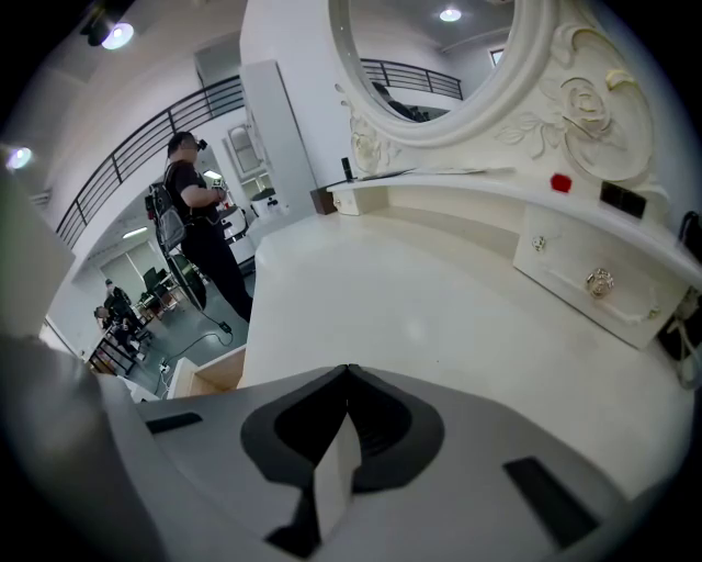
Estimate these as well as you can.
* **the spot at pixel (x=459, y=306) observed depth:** 5.1 in
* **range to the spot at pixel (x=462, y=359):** 3.8 in
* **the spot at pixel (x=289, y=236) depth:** 19.3 in
